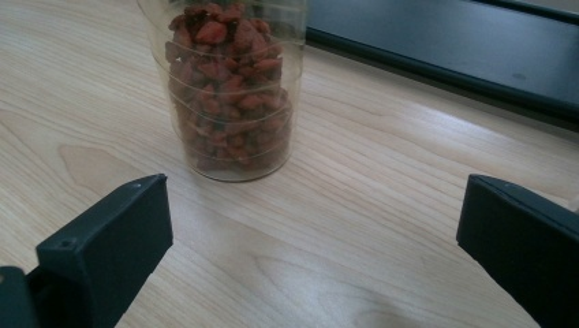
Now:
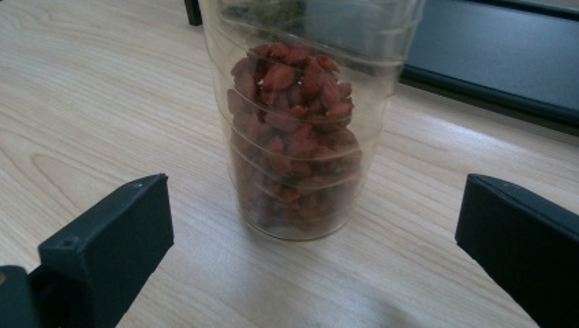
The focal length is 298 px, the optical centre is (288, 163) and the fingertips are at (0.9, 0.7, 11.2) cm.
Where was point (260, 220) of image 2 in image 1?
[199, 163]
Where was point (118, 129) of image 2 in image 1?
[79, 90]
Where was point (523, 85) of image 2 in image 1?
[458, 62]
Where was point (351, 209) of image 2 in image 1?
[285, 158]
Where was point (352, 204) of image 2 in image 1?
[286, 153]
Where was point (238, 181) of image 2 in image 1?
[179, 126]
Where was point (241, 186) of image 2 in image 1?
[182, 132]
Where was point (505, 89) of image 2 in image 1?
[440, 64]
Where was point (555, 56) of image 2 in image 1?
[493, 40]
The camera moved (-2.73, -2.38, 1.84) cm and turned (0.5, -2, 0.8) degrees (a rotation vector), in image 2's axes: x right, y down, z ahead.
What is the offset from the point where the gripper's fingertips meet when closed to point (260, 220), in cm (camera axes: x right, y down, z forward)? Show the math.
Same point in image 1: (199, 163)
Lens distortion: small
Corrected for the turn = (199, 163) rotated by (-0.5, 2, -0.8) degrees = (210, 167)
Parallax in y = 167 - 220 = -53 px
Pixels from centre = 167 - 163 = 4 px
Depth = (focal length · move down - pixels from centre · move ahead) / parallax = (298 · (-2.38) - 4 · 1.84) / (-53) = (-709.24 - 7.36) / (-53) = -716.6 / (-53) = 13.5 cm
Right of the camera = (x - centre x) · depth / focal length = (260 - 288) · 13.5 / 298 = -1.3 cm
Down from the camera = (y - centre y) · depth / focal length = (220 - 163) · 13.5 / 298 = 2.6 cm
From the fingertips = (right, down, depth) - fingertips = (-1.3, 2.6, 13.5) - (0.9, 0.7, 11.2) = (-2.2, 1.9, 2.3) cm
Is that point where the fingertips would close? no
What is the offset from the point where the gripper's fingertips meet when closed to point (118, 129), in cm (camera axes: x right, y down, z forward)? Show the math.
Same point in image 1: (79, 90)
Lens distortion: small
Corrected for the turn = (79, 90) rotated by (-0.5, 2, -0.8) degrees = (94, 97)
Parallax in y = 97 - 129 = -32 px
Pixels from centre = 97 - 163 = -66 px
Depth = (focal length · move down - pixels from centre · move ahead) / parallax = (298 · (-2.38) - (-66) · 1.84) / (-32) = (-709.24 - (-121.44)) / (-32) = -587.8 / (-32) = 18.4 cm
Right of the camera = (x - centre x) · depth / focal length = (118 - 288) · 18.4 / 298 = -10.5 cm
Down from the camera = (y - centre y) · depth / focal length = (129 - 163) · 18.4 / 298 = -2.1 cm
From the fingertips = (right, down, depth) - fingertips = (-10.5, -2.1, 18.4) - (0.9, 0.7, 11.2) = (-11.4, -2.8, 7.2) cm
Is that point where the fingertips would close? no
